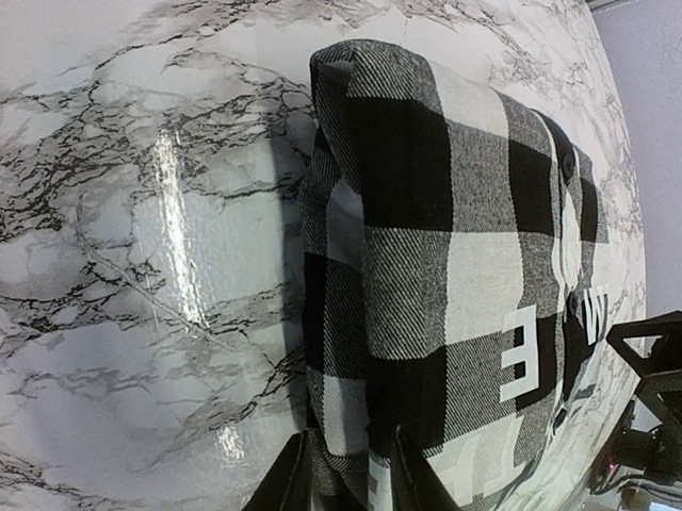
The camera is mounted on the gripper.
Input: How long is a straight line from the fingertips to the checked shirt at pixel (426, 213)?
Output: Something like 7.0 centimeters.
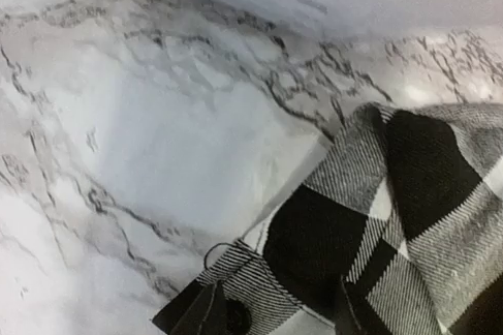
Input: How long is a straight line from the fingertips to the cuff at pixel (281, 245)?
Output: Something like 1.6 centimeters.
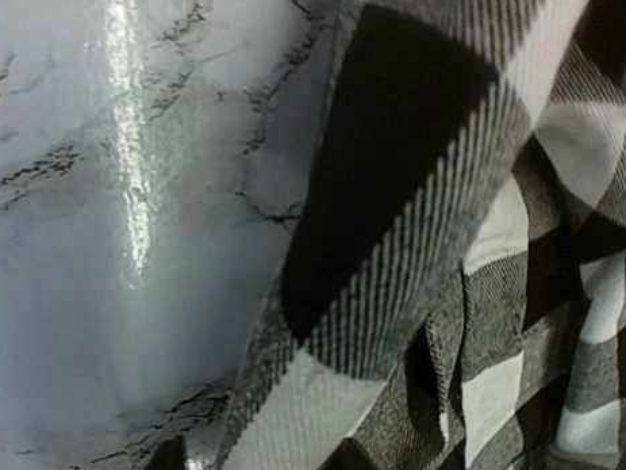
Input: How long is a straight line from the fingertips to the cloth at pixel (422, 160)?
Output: Something like 7.5 centimeters.
